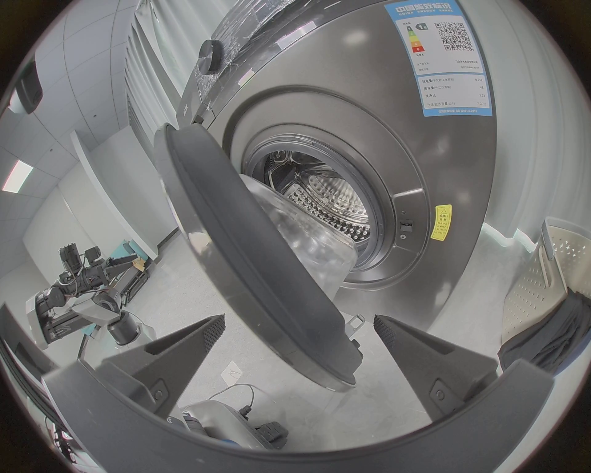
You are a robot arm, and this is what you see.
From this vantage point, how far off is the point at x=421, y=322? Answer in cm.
30.4
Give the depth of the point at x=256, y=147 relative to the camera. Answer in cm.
25.6
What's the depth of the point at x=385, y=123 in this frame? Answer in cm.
12.3
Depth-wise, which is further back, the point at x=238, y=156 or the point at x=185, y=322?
point at x=185, y=322
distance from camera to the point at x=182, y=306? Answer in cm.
102.9
